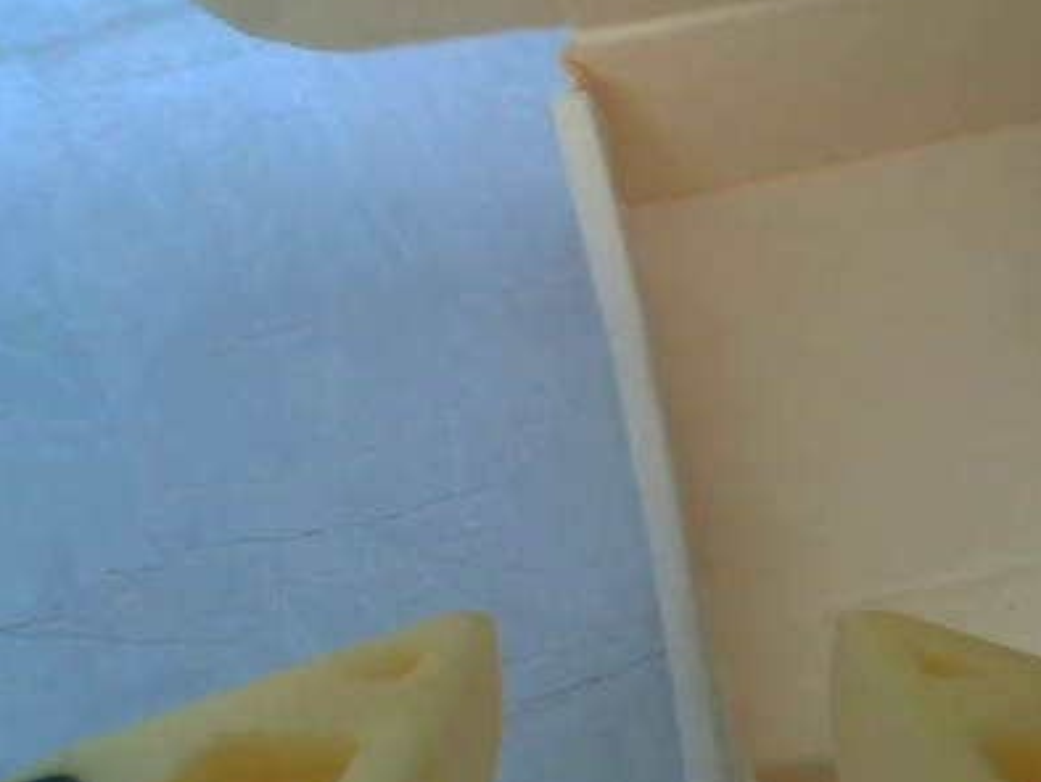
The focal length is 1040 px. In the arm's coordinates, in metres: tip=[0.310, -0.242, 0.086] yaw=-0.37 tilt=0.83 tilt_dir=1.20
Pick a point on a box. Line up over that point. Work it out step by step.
Box: at (1015, 302)
Spot straight below the gripper: (665, 676)
Offset right in the image ≈ 0.057 m
Offset up in the image ≈ 0.057 m
Image right, in the arm's axes = (cos(yaw), sin(yaw)) = (cos(-0.37), sin(-0.37)) = (0.932, -0.362)
Image up, in the arm's axes = (-sin(yaw), cos(yaw)) = (0.362, 0.932)
Move = offset right × image right + offset up × image up = 0.057 × (0.932, -0.362) + 0.057 × (0.362, 0.932) = (0.074, 0.032) m
Goal = tip + move = (0.310, -0.242) + (0.074, 0.032) = (0.384, -0.210) m
Distance to move = √(0.074² + 0.032²) = 0.081 m
Lined up to begin with (within 0.02 m)? 0.081 ≥ 0.02, so no
